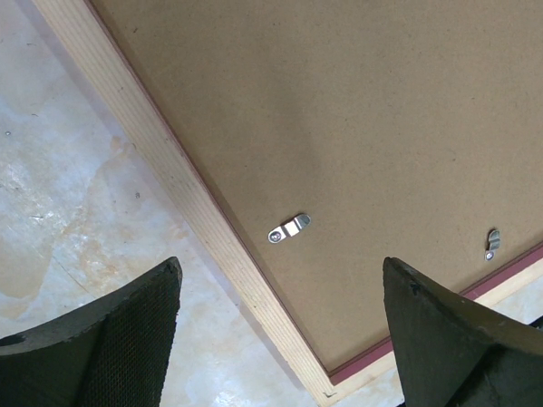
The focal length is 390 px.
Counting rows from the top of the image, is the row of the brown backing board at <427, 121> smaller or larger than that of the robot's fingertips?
Smaller
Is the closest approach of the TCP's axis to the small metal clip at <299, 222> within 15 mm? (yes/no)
No
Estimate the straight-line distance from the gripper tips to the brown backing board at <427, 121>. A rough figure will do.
119 mm
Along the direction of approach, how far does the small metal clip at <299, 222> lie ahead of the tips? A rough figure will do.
52 mm
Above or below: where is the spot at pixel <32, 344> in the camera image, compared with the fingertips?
Below
